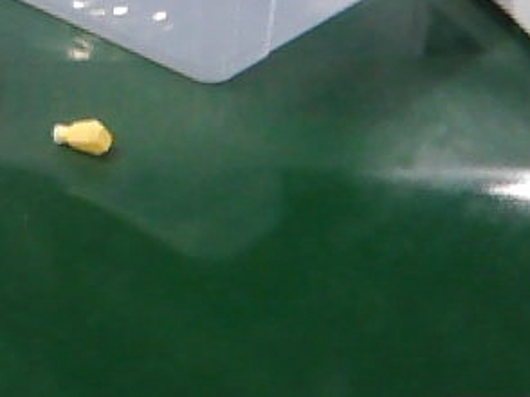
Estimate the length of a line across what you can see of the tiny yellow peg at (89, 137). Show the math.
Physical size ~ 4.7 cm
Opposite edges: (53, 137), (112, 137)
Size in pixels = 112 - 53 = 59 px
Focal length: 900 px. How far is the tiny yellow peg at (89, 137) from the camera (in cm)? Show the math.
Depth = focal length * physical size / size in pixels = 900 * 4.7 / 59 = 71.7 cm
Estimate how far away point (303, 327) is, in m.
0.533
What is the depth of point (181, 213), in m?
0.620
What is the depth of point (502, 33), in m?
0.804
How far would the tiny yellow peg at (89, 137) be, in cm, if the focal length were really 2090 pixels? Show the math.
Depth = focal length * physical size / size in pixels = 2090 * 4.7 / 59 = 166.5 cm
